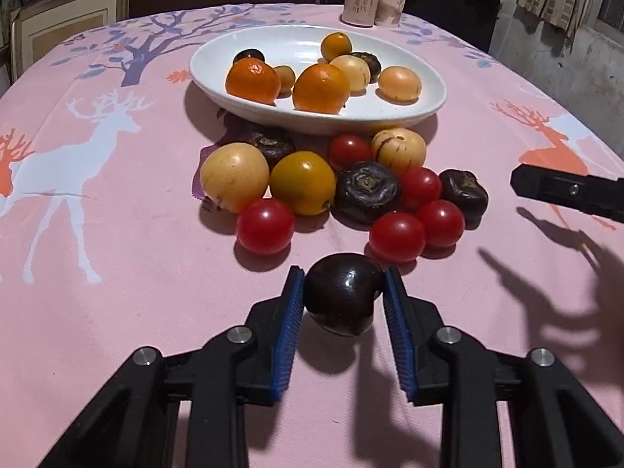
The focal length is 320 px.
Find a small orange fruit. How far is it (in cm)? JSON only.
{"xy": [322, 88], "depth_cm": 22.2}
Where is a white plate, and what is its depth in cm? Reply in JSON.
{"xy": [291, 46], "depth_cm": 36.7}
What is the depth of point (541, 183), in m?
0.147
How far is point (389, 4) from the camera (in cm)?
54.8
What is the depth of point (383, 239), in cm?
16.0
